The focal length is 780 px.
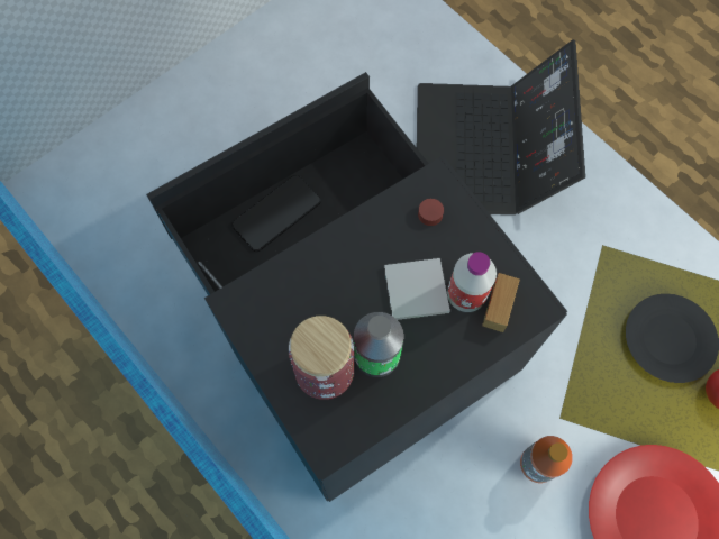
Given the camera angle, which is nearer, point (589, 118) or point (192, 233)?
point (192, 233)

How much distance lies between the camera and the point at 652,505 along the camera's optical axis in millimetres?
1394

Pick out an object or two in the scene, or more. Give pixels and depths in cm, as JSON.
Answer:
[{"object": "bottle", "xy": [378, 344], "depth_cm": 102.3}, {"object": "cap", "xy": [430, 211], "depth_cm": 120.6}, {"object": "plate", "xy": [672, 338], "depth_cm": 150.7}]

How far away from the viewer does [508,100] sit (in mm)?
1695

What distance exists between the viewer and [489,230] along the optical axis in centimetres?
121.5

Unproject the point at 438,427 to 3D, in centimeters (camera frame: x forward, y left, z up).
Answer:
(144.4, -14.7, -29.3)

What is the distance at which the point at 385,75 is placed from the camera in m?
1.731

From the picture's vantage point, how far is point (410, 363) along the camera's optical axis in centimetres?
113.7

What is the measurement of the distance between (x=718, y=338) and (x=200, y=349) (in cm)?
99.7

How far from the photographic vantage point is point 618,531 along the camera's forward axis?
137.7 centimetres

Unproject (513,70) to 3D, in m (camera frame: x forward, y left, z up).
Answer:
(1.738, -0.345, 0.446)

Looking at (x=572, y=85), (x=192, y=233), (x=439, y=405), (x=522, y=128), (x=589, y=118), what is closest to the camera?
(x=439, y=405)

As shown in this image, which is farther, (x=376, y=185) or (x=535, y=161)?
(x=535, y=161)

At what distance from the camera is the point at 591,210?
1.612 m

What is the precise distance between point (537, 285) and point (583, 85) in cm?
180.8

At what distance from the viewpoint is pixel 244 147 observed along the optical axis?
1281 millimetres

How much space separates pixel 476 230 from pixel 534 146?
1.488 feet

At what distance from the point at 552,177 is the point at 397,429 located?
66.4 centimetres
